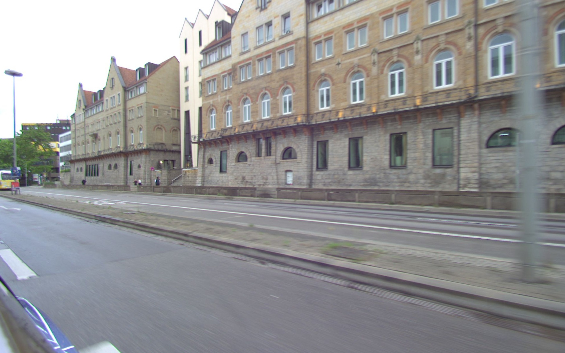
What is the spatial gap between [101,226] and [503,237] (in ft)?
40.8

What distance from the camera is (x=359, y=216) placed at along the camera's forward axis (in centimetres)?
1265

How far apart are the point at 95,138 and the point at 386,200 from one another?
2343 inches

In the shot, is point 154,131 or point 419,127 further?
point 154,131

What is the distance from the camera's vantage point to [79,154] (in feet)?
217

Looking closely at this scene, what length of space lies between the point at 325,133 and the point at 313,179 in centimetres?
367

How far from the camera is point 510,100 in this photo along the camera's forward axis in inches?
628

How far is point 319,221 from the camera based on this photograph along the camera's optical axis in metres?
11.0

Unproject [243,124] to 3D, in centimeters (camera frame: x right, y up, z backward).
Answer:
(-388, 506, -2936)

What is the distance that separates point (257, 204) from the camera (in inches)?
812

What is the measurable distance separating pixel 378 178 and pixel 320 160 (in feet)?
17.1

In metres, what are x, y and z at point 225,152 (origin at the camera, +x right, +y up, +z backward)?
(-6.13, 2.54, -31.57)

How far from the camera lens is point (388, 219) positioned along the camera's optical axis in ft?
37.8

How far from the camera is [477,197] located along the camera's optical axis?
13627mm

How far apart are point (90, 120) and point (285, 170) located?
5372 centimetres

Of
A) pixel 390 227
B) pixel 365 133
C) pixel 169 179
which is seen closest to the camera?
pixel 390 227

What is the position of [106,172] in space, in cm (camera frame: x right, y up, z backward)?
(-3133, 72, -5220)

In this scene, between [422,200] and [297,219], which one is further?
[422,200]

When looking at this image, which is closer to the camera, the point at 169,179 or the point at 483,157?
the point at 483,157

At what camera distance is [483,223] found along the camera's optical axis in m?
10.3

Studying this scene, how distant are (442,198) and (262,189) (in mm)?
12260

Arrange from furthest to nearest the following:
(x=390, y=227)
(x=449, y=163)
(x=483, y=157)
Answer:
1. (x=449, y=163)
2. (x=483, y=157)
3. (x=390, y=227)

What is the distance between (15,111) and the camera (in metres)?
29.8
